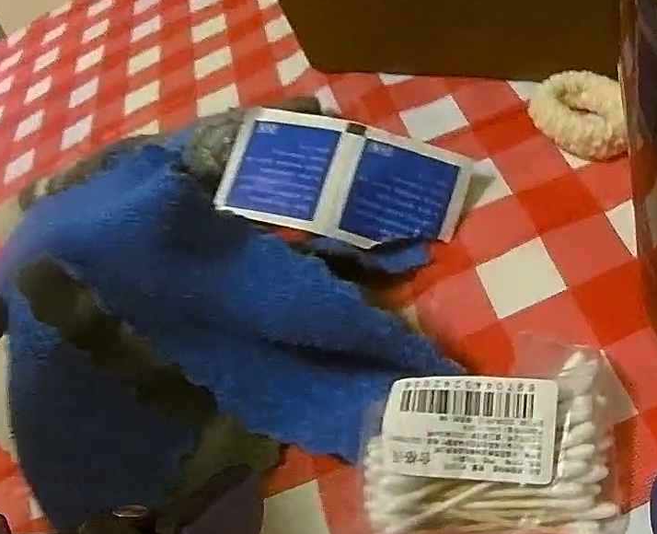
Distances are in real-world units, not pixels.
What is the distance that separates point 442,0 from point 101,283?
19.1 cm

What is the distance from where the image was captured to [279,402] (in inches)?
9.48

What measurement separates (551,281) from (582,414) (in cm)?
6.9

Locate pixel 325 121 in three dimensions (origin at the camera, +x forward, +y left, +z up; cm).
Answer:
(27.9, 0.2, 5.9)

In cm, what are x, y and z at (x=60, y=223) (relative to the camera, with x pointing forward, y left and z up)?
(22.9, 9.5, 1.6)

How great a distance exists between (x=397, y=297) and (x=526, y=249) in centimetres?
5.3

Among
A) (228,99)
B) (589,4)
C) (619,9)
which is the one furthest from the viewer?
(228,99)

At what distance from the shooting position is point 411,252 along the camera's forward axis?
0.884ft

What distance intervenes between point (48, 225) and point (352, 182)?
117 mm

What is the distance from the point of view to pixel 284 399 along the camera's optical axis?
0.790 feet

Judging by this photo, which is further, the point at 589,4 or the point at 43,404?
the point at 589,4

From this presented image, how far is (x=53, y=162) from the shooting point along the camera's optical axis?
452 millimetres

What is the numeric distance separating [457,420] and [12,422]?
14.7 cm

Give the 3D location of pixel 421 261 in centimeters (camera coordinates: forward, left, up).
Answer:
(26.7, -3.6, 0.2)

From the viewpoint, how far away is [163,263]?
0.726ft

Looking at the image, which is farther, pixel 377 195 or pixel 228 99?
pixel 228 99

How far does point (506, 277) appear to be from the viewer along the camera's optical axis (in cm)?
25.0

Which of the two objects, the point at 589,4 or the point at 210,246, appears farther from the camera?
the point at 589,4

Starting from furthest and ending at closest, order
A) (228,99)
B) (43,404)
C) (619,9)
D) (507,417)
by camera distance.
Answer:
(228,99)
(43,404)
(507,417)
(619,9)

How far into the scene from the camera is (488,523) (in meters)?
0.191

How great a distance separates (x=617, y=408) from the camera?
0.664 feet

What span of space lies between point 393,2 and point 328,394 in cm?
18.8

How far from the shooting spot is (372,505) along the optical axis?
0.205 meters
